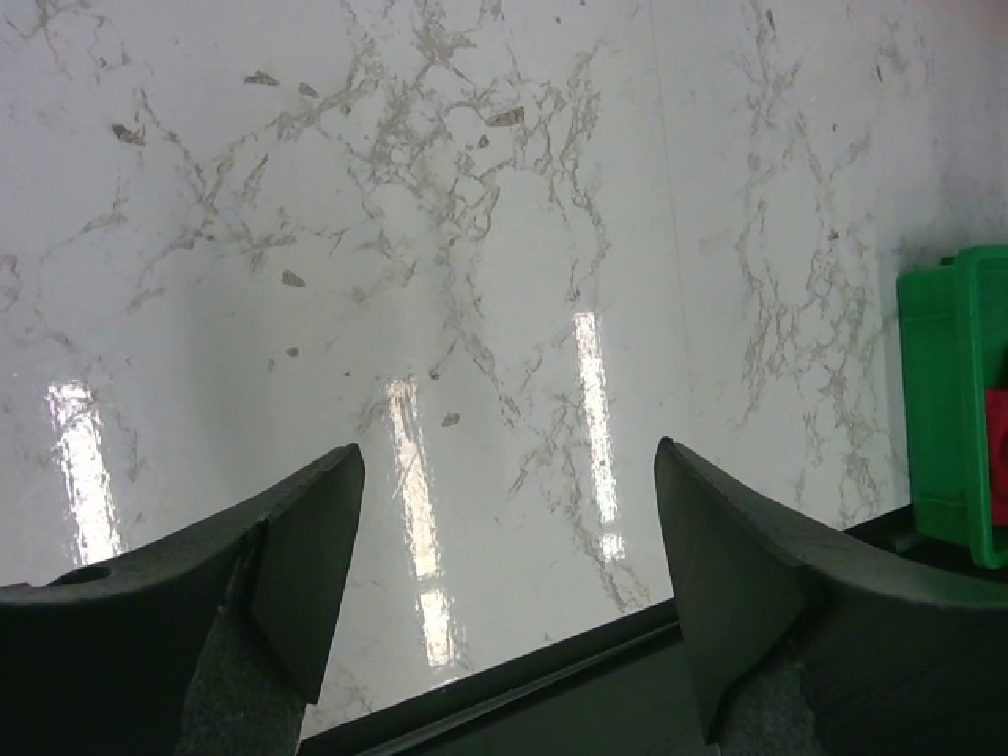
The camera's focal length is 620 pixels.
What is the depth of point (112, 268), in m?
0.254
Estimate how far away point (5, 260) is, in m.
0.237
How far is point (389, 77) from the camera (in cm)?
30.8
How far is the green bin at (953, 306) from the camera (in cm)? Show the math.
True span ≈ 22.5 cm
Edge pixels: (952, 259), (952, 542)
Span in pixels = 542 - 259 = 283 px
Depth = focal length · true span / span in pixels = 620 · 22.5 / 283 = 49.3 cm
